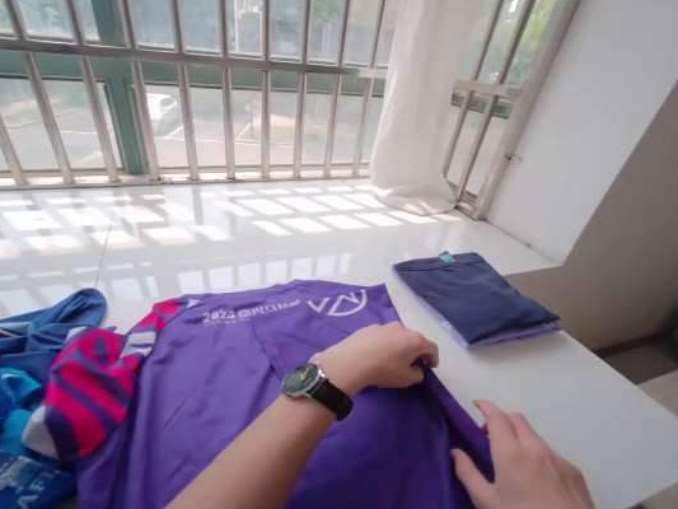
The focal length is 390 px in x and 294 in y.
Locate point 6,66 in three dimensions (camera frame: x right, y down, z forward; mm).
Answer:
(-720, -538, 833)

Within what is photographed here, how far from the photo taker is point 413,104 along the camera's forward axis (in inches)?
39.02

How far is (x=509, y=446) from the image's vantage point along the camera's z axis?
0.346 meters

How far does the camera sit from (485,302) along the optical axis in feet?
1.824

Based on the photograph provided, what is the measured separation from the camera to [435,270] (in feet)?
2.056

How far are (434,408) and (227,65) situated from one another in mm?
1019

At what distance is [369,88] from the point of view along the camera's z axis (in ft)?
3.550

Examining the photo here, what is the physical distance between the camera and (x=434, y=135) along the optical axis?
1042 mm

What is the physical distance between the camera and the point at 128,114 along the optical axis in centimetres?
101.2

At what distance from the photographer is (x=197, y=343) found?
50.6 cm

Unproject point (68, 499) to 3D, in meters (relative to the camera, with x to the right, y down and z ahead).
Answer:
(-0.202, 0.241, 0.333)

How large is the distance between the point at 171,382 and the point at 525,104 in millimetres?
955

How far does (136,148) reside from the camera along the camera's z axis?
3.578 ft

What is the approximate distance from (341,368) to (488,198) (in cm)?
82.6

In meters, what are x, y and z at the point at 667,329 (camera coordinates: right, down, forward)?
(1.036, 0.311, 1.233)

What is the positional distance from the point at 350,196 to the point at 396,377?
858 mm

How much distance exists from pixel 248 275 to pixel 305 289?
978 millimetres
